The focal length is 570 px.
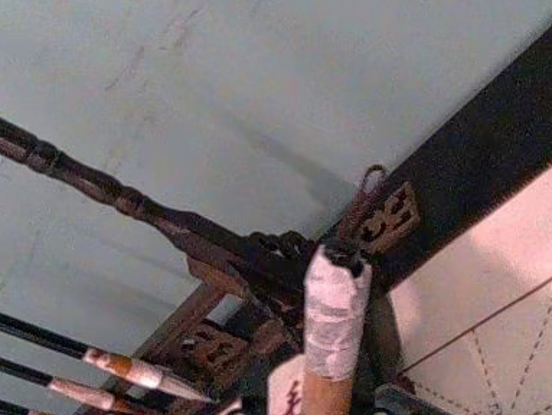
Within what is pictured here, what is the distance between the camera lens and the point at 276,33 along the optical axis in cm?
33.0

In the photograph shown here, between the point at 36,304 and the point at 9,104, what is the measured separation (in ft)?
0.689

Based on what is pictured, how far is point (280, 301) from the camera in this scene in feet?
0.903

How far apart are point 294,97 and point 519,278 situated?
0.574 feet

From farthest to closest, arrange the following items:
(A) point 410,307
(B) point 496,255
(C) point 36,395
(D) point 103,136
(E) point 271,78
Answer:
1. (C) point 36,395
2. (D) point 103,136
3. (E) point 271,78
4. (A) point 410,307
5. (B) point 496,255

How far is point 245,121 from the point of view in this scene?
372 millimetres

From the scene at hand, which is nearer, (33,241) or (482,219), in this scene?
(482,219)

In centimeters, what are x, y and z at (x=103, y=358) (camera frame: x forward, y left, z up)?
(30.8, 9.3, -8.1)

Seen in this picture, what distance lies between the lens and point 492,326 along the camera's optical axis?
0.263 metres

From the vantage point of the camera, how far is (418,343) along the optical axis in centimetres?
29.8

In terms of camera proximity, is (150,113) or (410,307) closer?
(410,307)

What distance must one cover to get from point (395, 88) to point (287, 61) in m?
0.072

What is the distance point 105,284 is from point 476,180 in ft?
1.035

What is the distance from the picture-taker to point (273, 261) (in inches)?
11.17

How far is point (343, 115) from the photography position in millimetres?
371

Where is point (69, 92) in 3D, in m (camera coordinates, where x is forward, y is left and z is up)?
(0.354, 0.129, 0.072)

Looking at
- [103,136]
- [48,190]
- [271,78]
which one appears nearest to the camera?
[271,78]

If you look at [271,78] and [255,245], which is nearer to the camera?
[255,245]

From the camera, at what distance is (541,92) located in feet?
1.002

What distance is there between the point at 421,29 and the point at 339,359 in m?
0.247

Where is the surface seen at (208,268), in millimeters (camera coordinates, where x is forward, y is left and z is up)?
(274, 32, -29)

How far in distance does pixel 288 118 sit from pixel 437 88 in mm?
97

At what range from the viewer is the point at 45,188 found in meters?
0.407
